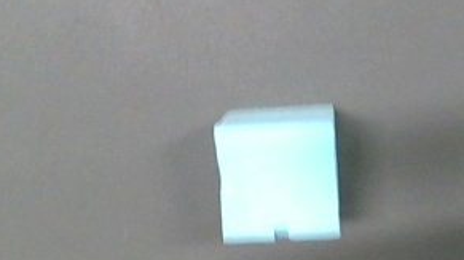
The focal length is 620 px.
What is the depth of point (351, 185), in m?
0.373
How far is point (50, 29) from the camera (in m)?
0.363
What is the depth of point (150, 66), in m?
0.364
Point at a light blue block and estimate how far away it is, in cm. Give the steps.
Location: (279, 176)
Edge pixels: (219, 177), (338, 171)
Span in the image = sqrt((338 - 219)^2 + (177 - 171)^2) = 119 px
True span ≈ 6.1 cm
Distance from the camera = focal length * true span / span in the image = 620 * 6.1 / 119 = 31.8 cm
